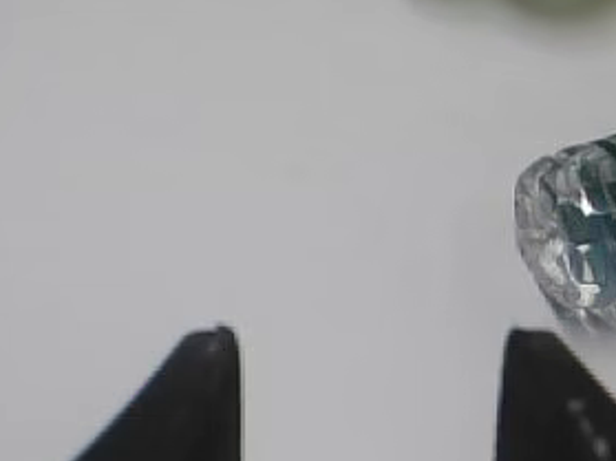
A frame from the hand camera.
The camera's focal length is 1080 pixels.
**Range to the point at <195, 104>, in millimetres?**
484

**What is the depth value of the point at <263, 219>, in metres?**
0.444

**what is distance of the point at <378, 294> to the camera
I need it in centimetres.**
41.9

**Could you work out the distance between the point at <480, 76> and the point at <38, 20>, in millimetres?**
213

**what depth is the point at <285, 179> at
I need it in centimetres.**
45.6

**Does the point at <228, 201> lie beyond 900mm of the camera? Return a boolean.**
False

